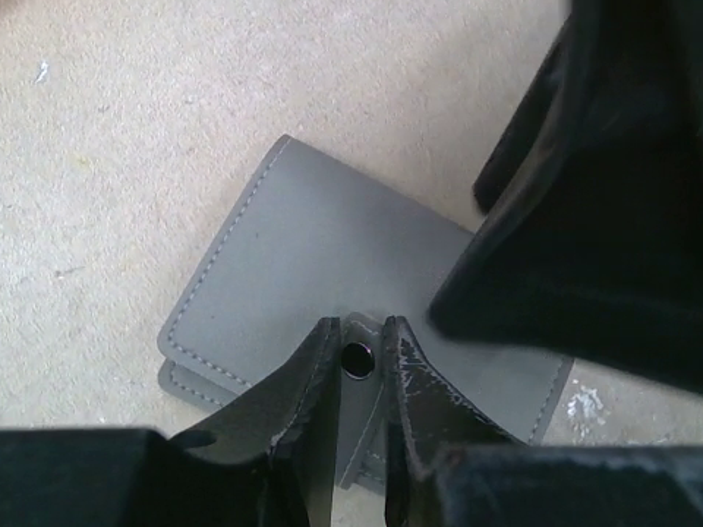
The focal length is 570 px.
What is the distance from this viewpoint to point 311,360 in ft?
0.366

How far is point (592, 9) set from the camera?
6.5 centimetres

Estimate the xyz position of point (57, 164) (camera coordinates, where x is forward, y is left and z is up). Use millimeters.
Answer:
(172, 86, 29)

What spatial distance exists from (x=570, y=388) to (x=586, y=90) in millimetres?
133

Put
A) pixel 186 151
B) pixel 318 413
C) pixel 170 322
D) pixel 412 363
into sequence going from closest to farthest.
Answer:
pixel 318 413 < pixel 412 363 < pixel 170 322 < pixel 186 151

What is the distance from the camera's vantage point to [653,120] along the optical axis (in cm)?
7.5

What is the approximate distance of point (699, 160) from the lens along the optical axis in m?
0.081

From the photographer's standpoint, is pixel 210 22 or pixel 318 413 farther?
pixel 210 22

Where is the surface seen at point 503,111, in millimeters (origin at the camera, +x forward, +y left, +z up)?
(189, -52, 52)

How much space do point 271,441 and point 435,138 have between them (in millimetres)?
133

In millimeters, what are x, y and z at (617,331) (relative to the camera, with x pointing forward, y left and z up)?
(112, -54, -14)

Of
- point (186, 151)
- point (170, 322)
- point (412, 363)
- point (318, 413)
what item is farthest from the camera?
point (186, 151)

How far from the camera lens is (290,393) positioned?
0.095 meters

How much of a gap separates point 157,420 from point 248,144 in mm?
86

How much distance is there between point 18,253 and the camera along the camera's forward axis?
0.555ft

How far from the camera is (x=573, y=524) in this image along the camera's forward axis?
3.0 cm

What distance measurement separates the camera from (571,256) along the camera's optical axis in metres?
0.108

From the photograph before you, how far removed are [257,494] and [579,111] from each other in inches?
2.51

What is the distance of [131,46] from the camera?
177 millimetres

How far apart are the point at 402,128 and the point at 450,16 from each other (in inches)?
1.74

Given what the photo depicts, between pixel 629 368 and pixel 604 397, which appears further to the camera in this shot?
pixel 604 397

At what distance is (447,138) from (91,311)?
0.121 metres

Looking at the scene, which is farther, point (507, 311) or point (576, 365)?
point (576, 365)
